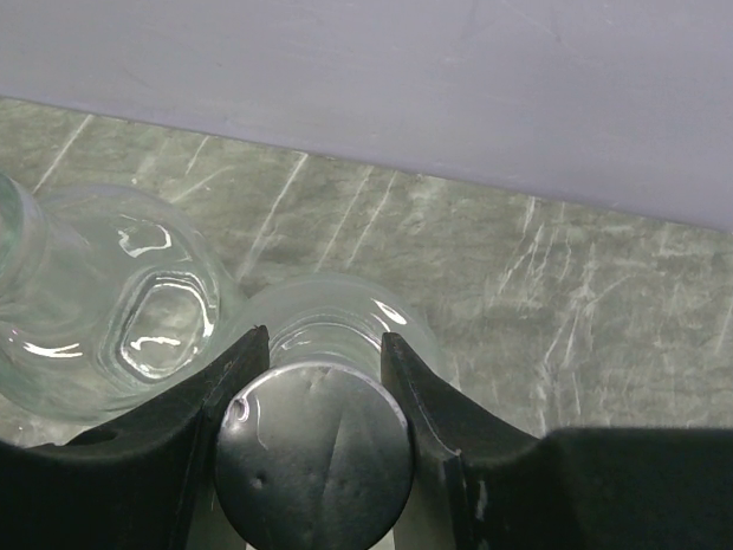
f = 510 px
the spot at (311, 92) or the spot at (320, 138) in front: The spot at (311, 92).
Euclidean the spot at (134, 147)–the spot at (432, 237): 21.1 centimetres.
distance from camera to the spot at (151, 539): 6.2 centimetres.
